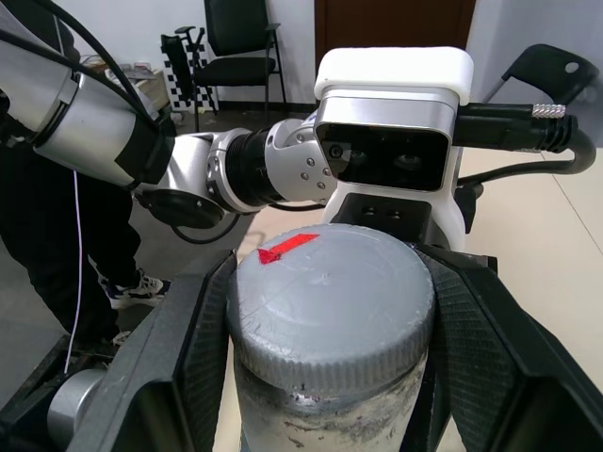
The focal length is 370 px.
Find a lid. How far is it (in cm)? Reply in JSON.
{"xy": [332, 301], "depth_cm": 7.9}
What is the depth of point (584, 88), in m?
1.02
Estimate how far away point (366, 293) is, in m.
0.08
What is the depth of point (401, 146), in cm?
12.0
